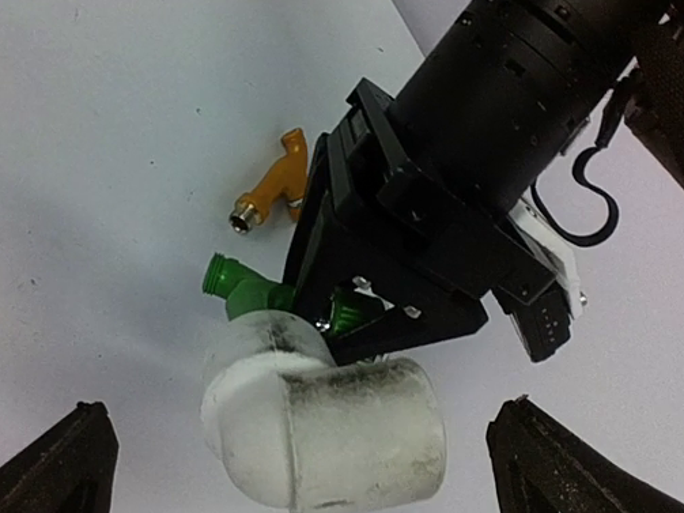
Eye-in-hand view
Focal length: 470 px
[request] Which vertical direction in the frame gets the white elbow fitting seen at (272, 396) over to the orange-yellow faucet seen at (283, 181)?
A) up B) down
[reply] A
[request] Is the orange-yellow faucet seen at (283, 181) farther left than the robot hand?
A) Yes B) No
[reply] A
[request] To reach where the orange-yellow faucet seen at (283, 181) sits, must the white elbow fitting seen at (272, 396) move closer to the camera or farther from the camera?
A) closer B) farther
[reply] B
